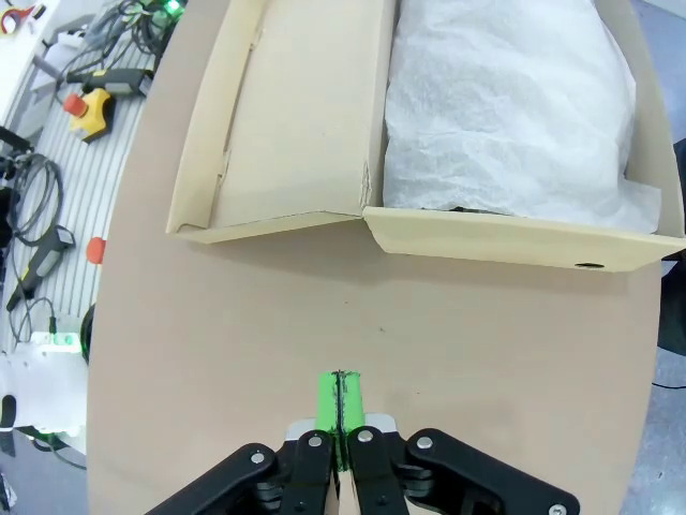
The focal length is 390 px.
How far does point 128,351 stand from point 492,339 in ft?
1.225

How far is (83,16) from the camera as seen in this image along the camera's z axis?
781mm

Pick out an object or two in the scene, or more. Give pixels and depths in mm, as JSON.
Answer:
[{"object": "tissue paper", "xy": [504, 97], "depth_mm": 238}]

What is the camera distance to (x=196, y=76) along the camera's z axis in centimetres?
42.9

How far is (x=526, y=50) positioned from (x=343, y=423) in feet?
0.899

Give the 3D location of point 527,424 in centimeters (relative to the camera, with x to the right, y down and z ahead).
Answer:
(15.7, 13.4, 28.6)

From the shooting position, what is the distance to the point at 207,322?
36.7 cm

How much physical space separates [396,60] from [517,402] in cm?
29.6

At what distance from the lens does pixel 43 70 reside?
79.4 centimetres

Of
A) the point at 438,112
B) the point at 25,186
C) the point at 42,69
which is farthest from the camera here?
the point at 42,69

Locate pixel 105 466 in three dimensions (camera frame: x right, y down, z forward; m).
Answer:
(-0.288, 0.245, 0.372)

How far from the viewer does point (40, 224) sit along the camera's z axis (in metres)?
0.650

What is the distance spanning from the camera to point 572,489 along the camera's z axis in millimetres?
263

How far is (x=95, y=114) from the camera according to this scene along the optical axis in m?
0.595

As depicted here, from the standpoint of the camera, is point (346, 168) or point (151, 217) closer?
point (346, 168)

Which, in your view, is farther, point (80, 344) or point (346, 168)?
point (80, 344)

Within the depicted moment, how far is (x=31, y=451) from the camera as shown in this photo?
4.054 ft

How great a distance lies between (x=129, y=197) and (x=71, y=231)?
0.325 metres
